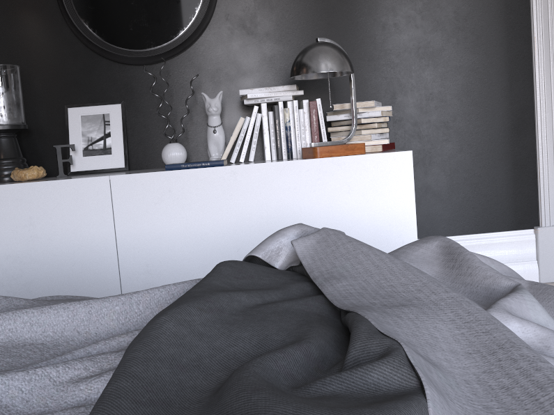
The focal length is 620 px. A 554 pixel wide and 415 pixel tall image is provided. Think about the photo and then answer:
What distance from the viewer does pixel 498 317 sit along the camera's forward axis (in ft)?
3.14

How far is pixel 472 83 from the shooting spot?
3.67 metres

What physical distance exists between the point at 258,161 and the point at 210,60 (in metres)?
0.74

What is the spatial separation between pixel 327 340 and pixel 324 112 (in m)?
2.87

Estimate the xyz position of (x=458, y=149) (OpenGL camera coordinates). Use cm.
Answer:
(108, 35, -371)

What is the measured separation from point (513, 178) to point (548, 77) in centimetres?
63

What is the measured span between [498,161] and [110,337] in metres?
3.13

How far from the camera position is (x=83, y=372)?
2.88 feet

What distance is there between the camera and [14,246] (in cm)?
295

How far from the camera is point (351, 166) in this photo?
3015 mm

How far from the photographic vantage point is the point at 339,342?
2.97 ft

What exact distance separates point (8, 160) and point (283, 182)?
59.2 inches

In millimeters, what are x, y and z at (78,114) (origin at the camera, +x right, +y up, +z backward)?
(-1138, 533, -3504)

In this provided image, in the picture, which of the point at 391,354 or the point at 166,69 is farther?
the point at 166,69

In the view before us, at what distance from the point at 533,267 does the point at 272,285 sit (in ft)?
9.75

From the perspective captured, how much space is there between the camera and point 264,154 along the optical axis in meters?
3.39

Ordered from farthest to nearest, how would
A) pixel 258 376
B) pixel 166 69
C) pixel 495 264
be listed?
pixel 166 69, pixel 495 264, pixel 258 376

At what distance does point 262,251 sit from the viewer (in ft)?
4.96

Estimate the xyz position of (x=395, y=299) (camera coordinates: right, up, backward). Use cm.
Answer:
(19, -15, -101)

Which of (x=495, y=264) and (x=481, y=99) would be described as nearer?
(x=495, y=264)

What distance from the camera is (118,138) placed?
11.5ft

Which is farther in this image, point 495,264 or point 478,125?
point 478,125

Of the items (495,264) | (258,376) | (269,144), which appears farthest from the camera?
(269,144)
